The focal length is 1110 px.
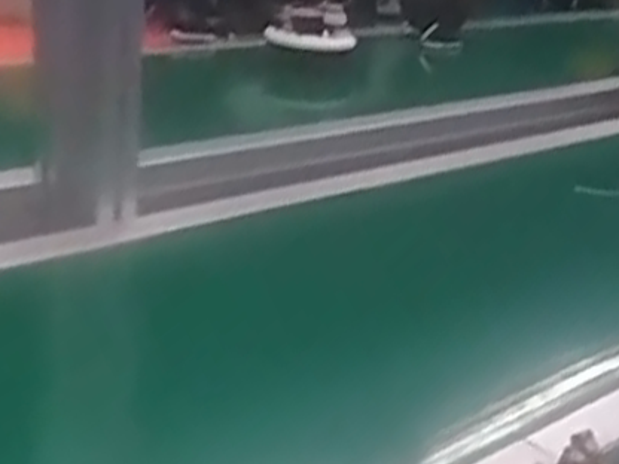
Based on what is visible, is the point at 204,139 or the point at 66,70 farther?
the point at 204,139

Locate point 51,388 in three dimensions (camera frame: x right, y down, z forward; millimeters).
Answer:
(-258, 157, 1132)

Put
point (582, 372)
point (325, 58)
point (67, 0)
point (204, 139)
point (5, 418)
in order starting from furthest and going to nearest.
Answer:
point (204, 139)
point (325, 58)
point (5, 418)
point (67, 0)
point (582, 372)

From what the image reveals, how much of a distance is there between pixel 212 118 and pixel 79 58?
2.797 feet

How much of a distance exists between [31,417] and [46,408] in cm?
1.8

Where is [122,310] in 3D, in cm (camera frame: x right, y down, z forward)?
(-18.4, 7.8, 111.6)

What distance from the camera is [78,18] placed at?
3.019 feet

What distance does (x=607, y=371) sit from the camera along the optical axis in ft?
2.61

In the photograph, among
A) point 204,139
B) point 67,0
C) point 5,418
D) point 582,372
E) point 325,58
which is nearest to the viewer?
point 582,372

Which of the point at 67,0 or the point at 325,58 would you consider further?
the point at 325,58

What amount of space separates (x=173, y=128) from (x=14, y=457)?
775 millimetres

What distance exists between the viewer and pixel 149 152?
5.893 ft

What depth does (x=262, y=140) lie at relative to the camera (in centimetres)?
176.4

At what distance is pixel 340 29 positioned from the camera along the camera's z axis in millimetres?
1590

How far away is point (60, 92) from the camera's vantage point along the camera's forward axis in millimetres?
955

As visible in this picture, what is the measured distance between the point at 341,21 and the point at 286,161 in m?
0.28

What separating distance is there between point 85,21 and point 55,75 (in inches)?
2.29

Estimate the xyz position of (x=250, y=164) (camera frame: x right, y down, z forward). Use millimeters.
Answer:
(-93, -108, 1787)

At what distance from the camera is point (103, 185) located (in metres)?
0.97

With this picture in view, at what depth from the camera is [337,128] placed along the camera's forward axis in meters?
1.71

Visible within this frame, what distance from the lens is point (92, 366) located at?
1130 millimetres

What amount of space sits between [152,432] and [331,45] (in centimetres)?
64.4

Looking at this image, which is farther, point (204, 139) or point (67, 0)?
point (204, 139)
